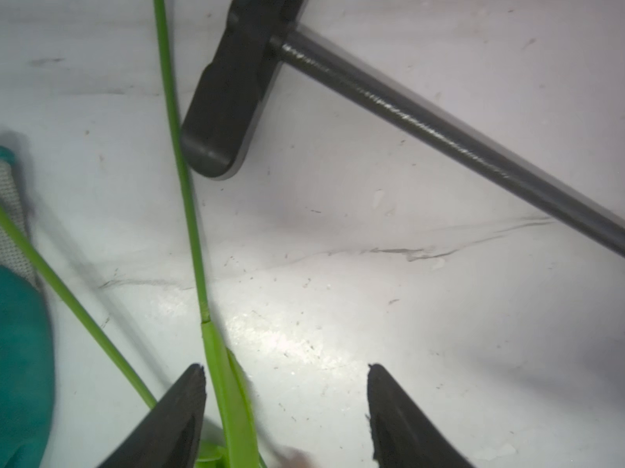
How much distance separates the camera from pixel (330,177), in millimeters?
148 mm
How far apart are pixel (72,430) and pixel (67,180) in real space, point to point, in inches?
5.5 in
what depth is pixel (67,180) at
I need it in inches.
4.9 in
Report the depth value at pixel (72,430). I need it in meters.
0.145 m
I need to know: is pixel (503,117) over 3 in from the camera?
yes
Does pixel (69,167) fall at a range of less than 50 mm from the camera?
no
